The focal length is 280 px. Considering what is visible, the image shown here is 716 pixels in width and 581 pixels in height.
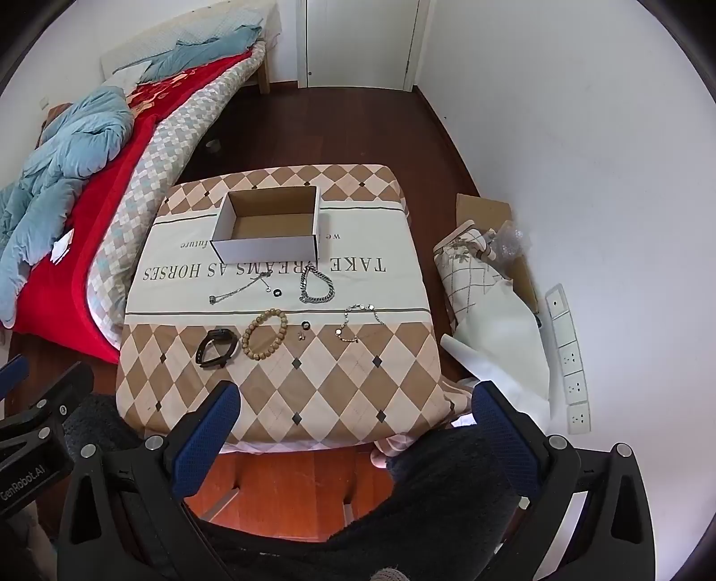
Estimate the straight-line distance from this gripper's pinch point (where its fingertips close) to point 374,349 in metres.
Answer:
0.293

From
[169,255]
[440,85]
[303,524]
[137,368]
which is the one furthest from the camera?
[440,85]

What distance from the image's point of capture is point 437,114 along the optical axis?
4.798 feet

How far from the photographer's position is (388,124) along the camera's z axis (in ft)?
4.869

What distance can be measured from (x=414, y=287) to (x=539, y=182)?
677mm

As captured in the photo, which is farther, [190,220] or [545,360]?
[545,360]

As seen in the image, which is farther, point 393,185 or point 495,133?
point 495,133

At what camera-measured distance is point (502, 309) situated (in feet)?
2.431

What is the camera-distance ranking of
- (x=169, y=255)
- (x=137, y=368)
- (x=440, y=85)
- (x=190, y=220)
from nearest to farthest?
(x=137, y=368) → (x=169, y=255) → (x=190, y=220) → (x=440, y=85)

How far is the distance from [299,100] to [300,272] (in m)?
1.871

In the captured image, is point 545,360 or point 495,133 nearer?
point 545,360

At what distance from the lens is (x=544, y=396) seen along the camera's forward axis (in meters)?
0.599

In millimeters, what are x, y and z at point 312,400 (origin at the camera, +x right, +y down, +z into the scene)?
(-64, 140, 379)

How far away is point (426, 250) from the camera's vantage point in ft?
3.504

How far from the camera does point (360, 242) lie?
502 millimetres

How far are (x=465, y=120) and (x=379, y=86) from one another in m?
1.116

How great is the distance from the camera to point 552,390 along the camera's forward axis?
671 millimetres

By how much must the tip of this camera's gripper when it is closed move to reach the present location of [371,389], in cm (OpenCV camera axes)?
(2.2, 9.1, 26.3)

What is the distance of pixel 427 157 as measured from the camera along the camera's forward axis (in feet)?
4.442

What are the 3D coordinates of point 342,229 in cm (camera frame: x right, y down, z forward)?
(-2.7, -14.1, 51.2)

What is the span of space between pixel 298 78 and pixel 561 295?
2305 millimetres

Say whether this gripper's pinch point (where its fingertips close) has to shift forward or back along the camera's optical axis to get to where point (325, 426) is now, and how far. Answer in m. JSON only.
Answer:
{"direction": "forward", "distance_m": 0.235}

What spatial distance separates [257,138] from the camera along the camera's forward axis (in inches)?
53.20

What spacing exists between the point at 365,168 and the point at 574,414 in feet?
2.886

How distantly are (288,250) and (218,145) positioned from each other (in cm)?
137.7

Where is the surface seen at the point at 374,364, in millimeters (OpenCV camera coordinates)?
(28, 92, 408)

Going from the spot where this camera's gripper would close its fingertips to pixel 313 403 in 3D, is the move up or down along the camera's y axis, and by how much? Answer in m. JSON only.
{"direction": "down", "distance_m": 0.108}
